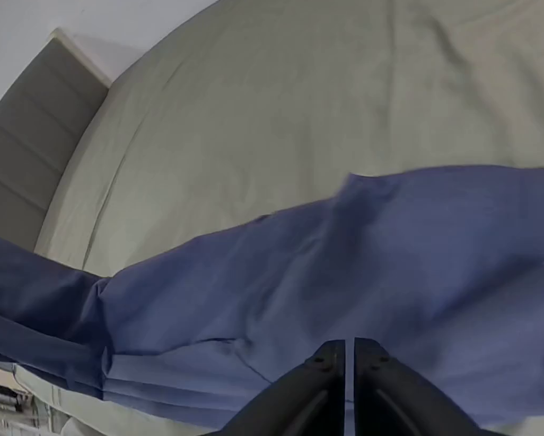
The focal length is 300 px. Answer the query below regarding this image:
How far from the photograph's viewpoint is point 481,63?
21.3 cm

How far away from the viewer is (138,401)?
9.65 inches

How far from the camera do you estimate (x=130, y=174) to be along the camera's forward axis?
1.579 feet

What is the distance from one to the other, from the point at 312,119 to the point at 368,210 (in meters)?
0.14

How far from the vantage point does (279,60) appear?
0.39 meters

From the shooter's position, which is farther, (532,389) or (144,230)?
(144,230)

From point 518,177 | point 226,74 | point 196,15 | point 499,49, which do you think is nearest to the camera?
point 518,177

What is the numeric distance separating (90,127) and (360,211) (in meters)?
1.10

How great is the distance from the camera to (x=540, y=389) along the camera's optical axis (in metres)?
0.10

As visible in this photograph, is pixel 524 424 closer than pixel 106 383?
Yes

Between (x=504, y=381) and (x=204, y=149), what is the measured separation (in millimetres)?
380

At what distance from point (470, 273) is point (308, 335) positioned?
0.356 ft

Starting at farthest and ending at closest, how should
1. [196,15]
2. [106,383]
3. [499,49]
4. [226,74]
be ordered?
1. [196,15]
2. [226,74]
3. [106,383]
4. [499,49]

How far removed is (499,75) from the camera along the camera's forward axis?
19.7cm

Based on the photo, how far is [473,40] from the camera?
230 mm

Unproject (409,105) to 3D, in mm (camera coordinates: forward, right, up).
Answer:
(236, 118, 102)

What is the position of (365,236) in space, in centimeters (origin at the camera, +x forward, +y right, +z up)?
(19.6, 6.3, -1.3)

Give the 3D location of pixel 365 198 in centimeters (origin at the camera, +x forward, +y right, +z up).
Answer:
(20.3, 6.5, 1.4)

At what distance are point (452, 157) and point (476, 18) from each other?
21.7 centimetres

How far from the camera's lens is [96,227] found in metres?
0.48

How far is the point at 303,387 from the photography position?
0.07 metres

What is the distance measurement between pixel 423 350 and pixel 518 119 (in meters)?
0.19

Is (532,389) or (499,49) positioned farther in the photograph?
(499,49)
